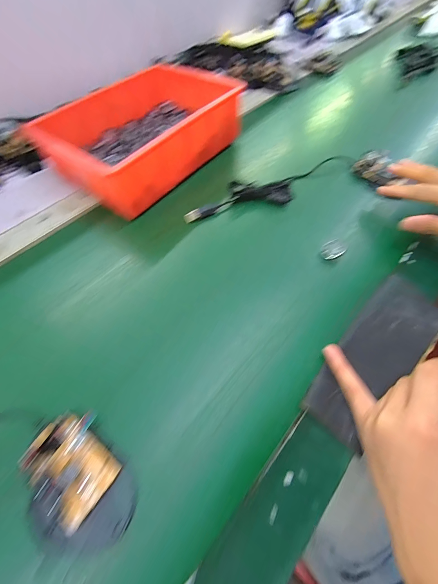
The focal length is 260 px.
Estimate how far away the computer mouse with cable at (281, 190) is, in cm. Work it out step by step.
Endpoints: (184, 218), (401, 179)
Physical span ≈ 34.5 cm
Span in pixels = √((401 - 184)² + (218 - 179)²) = 220 px
Distance = focal length · physical span / span in pixels = 260 · 34.5 / 220 = 40.8 cm
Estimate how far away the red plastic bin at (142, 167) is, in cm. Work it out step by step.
Endpoints: (84, 191), (232, 78)
Physical span ≈ 30.9 cm
Span in pixels = √((232 - 84)² + (191 - 78)²) = 186 px
Distance = focal length · physical span / span in pixels = 260 · 30.9 / 186 = 43.2 cm
